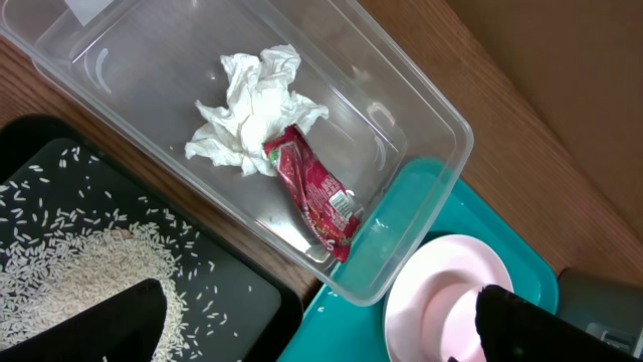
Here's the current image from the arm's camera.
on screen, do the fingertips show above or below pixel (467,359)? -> Above
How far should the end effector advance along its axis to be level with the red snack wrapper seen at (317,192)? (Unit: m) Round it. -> Roughly 0.20 metres
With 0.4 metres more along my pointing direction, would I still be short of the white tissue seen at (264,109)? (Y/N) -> N
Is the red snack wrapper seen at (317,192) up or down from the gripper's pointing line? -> Down
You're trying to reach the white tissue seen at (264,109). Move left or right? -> Left
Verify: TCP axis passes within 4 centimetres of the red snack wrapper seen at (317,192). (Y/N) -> N
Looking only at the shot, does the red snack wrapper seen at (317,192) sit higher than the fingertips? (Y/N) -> Y
